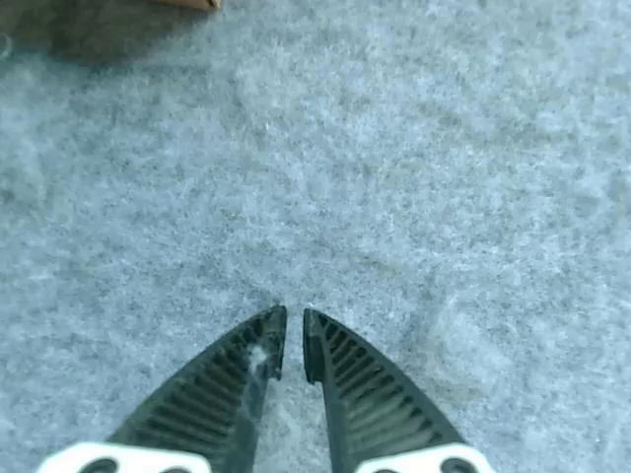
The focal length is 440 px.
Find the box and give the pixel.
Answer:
(191,3)

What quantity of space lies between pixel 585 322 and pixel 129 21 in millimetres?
173

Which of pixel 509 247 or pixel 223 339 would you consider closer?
pixel 223 339

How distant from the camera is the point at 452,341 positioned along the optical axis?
0.135 m

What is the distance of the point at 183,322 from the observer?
0.132 m

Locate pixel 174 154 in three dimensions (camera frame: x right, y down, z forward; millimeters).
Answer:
(-47, -26, 139)

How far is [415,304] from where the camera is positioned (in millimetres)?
136

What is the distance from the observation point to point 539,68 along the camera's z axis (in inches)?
5.85

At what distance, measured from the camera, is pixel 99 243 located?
134 mm

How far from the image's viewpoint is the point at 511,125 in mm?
145

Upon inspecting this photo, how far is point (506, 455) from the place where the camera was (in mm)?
131

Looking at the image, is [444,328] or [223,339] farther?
[444,328]

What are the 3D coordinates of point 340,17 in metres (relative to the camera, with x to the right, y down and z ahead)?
(0.005, -0.073, 0.148)

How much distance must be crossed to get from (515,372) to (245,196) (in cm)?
9.8

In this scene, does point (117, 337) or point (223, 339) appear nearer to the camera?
point (223, 339)

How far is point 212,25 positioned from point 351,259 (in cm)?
8.9

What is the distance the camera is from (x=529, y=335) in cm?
13.6

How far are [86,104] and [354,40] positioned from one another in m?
0.088
